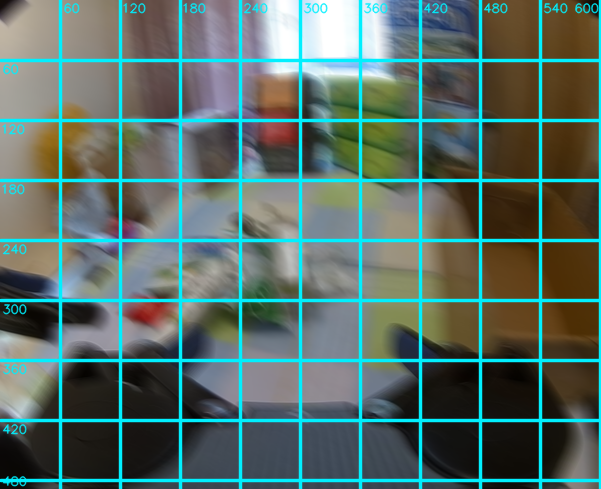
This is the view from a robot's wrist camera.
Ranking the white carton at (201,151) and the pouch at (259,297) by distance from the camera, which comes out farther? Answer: the white carton
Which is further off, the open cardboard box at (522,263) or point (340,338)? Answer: the open cardboard box at (522,263)
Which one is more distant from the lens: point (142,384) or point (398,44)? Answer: point (398,44)
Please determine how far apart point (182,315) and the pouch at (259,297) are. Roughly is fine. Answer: 4 in
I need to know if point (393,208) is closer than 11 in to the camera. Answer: no
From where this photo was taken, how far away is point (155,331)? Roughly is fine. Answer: 12 in
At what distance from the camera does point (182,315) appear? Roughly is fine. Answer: 13 in
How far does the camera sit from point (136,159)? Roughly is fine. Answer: 43 in
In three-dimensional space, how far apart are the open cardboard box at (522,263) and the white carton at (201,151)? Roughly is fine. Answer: 28 in
